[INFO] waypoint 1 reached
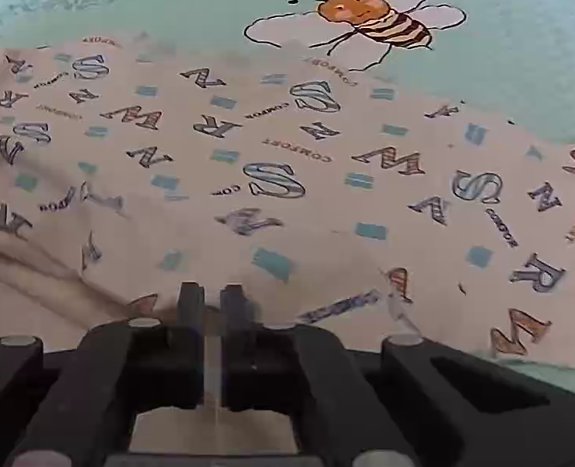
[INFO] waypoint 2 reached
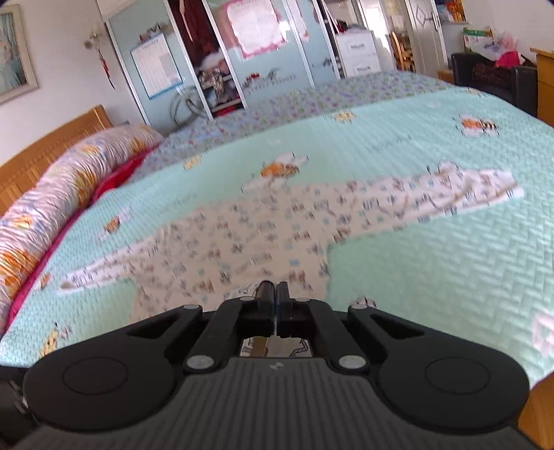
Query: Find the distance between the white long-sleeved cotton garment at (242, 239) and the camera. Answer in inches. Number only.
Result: 17.6
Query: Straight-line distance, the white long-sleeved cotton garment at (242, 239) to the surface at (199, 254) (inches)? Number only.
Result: 3.4
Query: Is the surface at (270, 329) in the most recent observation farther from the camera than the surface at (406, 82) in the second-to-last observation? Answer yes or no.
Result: No
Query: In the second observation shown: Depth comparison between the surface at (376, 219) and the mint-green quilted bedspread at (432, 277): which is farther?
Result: surface at (376, 219)
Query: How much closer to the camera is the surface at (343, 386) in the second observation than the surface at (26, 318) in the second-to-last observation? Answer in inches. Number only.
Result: 6.1
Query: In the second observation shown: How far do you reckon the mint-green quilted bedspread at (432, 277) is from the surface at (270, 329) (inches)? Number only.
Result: 10.2
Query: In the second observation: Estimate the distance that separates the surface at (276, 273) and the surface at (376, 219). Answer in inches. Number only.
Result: 6.8
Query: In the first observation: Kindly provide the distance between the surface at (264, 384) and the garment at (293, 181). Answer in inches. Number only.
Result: 7.9
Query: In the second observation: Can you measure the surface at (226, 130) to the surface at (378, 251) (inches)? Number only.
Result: 41.8
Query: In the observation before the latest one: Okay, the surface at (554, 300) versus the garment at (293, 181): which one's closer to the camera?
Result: surface at (554, 300)
